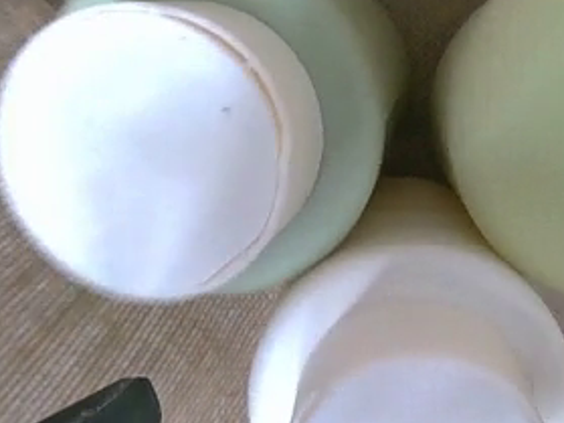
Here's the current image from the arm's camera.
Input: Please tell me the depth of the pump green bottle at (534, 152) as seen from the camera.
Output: ~14.7cm.
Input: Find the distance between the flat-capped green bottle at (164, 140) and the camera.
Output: ~12.5cm.
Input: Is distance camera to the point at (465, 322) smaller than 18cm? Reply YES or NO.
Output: YES.
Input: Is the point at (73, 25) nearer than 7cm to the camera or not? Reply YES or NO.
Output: NO.
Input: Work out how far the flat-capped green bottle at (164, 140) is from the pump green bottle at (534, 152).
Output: ~6.8cm.
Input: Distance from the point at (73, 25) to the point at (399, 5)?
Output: ~15.5cm.
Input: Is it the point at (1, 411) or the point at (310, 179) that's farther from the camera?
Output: The point at (1, 411).
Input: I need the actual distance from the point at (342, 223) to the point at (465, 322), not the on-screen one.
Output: ~3.4cm.
